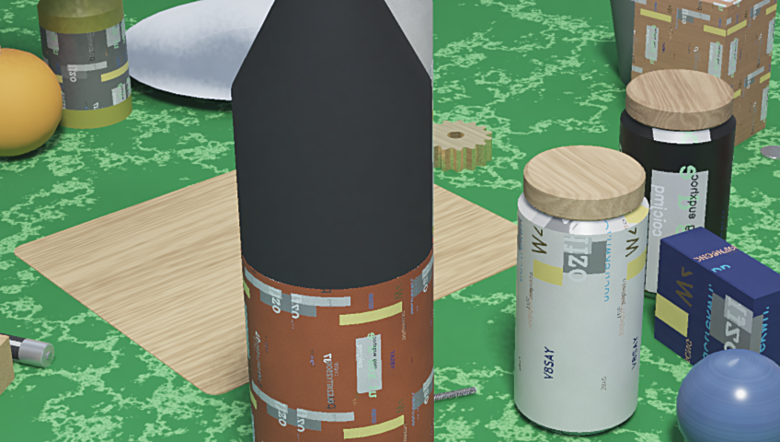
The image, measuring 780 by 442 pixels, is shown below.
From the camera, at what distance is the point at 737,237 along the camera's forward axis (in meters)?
1.11

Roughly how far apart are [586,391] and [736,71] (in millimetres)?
390

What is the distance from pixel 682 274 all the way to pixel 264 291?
297 millimetres

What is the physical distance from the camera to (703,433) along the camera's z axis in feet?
2.80

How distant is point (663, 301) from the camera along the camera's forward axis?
3.210ft

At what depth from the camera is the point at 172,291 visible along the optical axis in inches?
41.52

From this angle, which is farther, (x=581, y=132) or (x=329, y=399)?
(x=581, y=132)

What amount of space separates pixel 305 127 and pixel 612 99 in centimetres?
64.2

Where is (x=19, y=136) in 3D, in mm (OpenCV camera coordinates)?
(-262, -60, 1205)

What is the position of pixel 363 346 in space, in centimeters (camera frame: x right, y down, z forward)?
(-1.2, 5.6, 75.5)

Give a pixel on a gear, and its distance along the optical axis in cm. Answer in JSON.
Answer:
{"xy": [461, 145], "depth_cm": 120.0}

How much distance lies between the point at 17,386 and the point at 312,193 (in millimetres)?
319

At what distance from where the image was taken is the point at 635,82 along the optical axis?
1.01 meters

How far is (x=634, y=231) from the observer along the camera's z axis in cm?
85.8

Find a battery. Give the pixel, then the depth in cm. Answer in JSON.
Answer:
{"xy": [30, 351], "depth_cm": 97.3}

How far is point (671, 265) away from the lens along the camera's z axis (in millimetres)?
963

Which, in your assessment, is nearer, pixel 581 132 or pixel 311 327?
pixel 311 327

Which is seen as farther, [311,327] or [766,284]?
[766,284]

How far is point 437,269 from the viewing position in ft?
3.52
